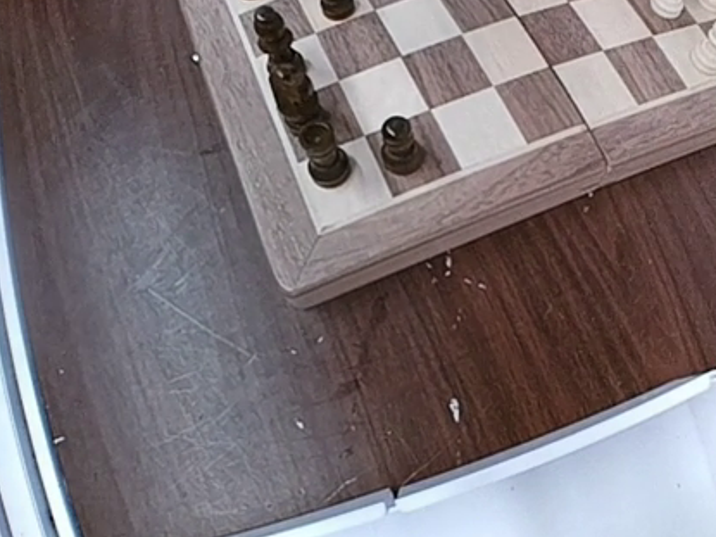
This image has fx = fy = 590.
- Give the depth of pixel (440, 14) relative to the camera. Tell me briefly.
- The camera sees pixel (440, 14) at a depth of 0.251 m.
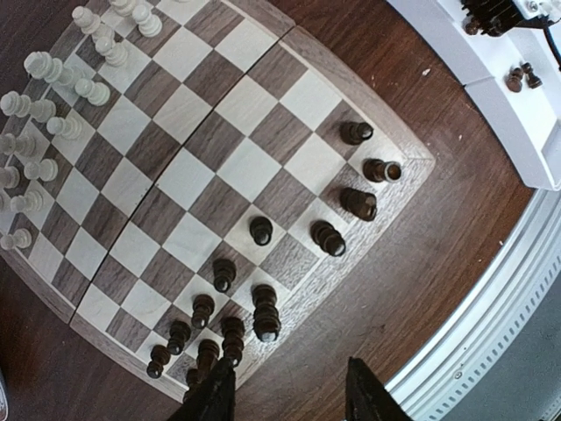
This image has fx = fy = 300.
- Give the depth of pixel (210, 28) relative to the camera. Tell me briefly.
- The camera sees pixel (210, 28) at a depth of 0.164 m.
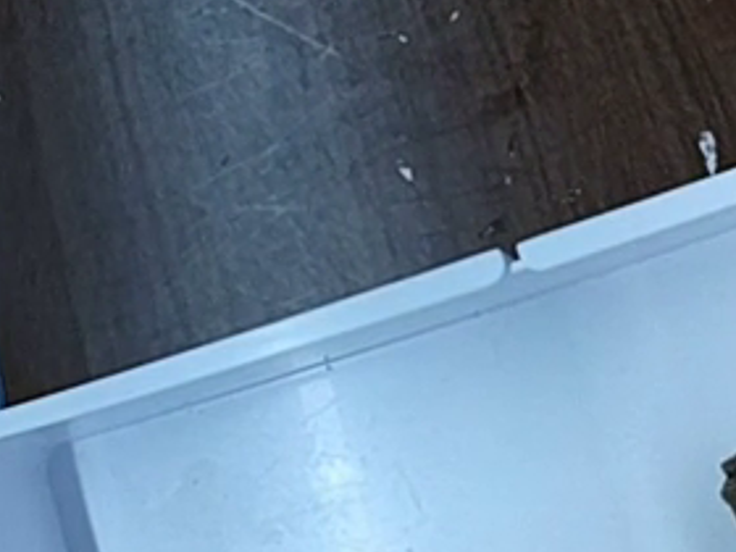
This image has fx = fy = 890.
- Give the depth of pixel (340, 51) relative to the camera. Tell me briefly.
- The camera sees pixel (340, 51) at a depth of 0.199 m.
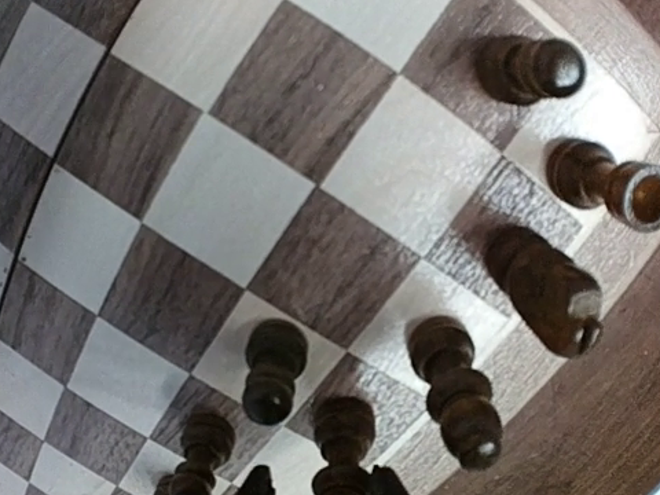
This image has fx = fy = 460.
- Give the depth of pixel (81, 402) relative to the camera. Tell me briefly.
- The camera sees pixel (81, 402) at a depth of 0.122 m.
